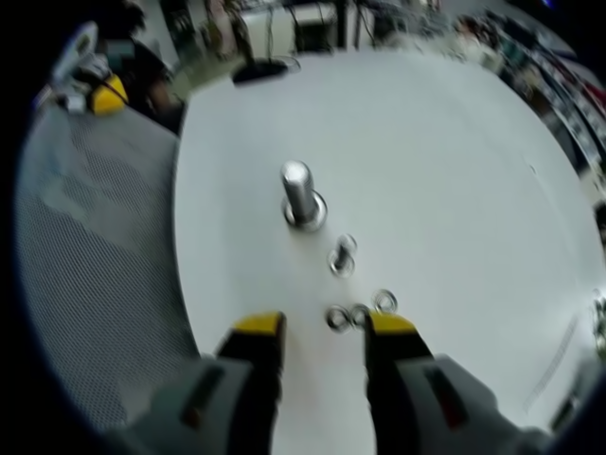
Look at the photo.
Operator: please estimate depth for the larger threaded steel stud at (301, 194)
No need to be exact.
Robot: 13 cm
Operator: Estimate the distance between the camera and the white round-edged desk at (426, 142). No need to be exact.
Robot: 22 cm
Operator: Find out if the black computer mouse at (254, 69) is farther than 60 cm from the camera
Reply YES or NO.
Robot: NO
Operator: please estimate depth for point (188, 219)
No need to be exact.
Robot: 19 cm
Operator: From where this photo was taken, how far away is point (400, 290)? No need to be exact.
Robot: 16 cm
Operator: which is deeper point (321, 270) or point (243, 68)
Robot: Point (243, 68)
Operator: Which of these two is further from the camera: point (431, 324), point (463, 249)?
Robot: Point (463, 249)
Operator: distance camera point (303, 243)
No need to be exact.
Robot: 18 cm
